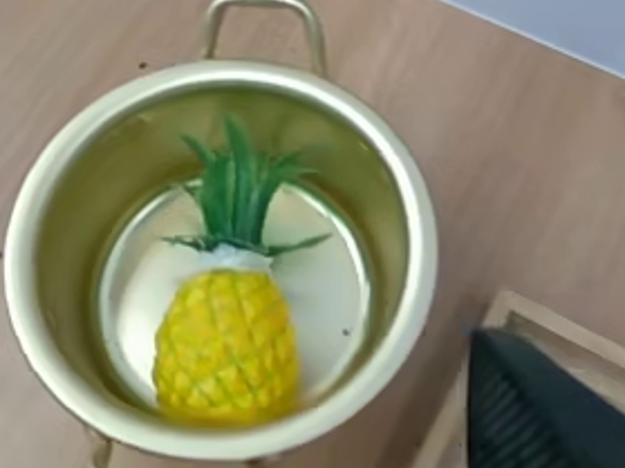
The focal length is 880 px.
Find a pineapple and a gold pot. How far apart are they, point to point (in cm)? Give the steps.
Pineapple: at (225, 345), depth ≈ 32.6 cm
Gold pot: at (86, 289), depth ≈ 38.2 cm
Gap in the image plane ≈ 6.8 cm
Depth gap = 38.2 − 32.6 = 5.6 cm
Distance = √(gap in the image plane² + depth gap²) = √(6.8² + 5.6²) = 8.8 cm
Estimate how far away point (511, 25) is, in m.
0.48
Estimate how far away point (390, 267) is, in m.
0.36
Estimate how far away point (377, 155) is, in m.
0.36
